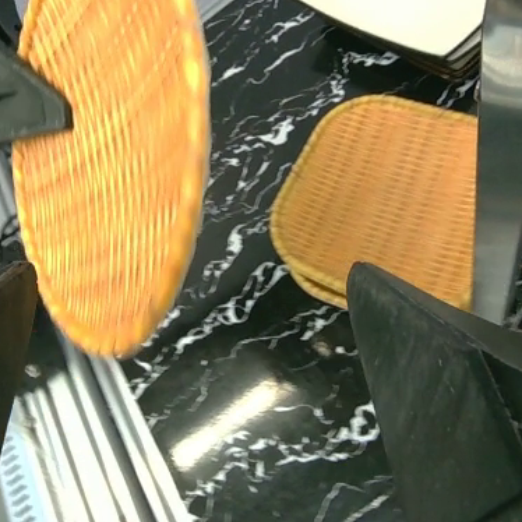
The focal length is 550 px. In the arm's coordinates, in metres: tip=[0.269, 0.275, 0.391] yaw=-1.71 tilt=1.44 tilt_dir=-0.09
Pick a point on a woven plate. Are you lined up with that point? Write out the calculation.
Woven plate: pixel (109, 190)
Going straight down, the gripper lands at: (365, 454)
Gap right in the image: about -0.055 m
Gap up in the image: about 0.068 m
Image right, in the arm's axes = (cos(yaw), sin(yaw)) = (cos(-1.71), sin(-1.71)) = (-0.139, -0.990)
Image up, in the arm's axes = (-sin(yaw), cos(yaw)) = (0.990, -0.139)
Move = gap right * image right + gap up * image up = -0.055 * (-0.139, -0.990) + 0.068 * (0.990, -0.139) = (0.075, 0.045) m
Target = tip + move = (0.269, 0.275) + (0.075, 0.045) = (0.344, 0.320) m
Length of the move = sqrt(0.075^2 + 0.045^2) = 0.087 m
Lined up (within 0.02 m)? 0.087 >= 0.02, so no
